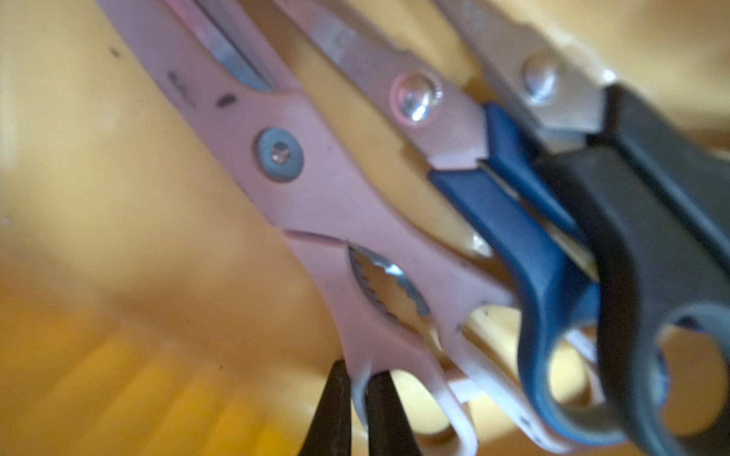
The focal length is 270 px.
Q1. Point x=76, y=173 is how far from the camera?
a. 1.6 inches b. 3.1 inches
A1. b

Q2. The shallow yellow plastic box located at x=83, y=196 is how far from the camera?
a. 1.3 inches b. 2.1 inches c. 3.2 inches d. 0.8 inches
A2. c

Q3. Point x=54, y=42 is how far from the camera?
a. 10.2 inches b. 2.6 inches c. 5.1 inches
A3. b

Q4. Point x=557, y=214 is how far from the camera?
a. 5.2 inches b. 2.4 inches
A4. b

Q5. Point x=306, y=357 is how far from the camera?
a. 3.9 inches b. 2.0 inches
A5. a

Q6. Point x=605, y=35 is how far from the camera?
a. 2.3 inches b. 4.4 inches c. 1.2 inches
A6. a

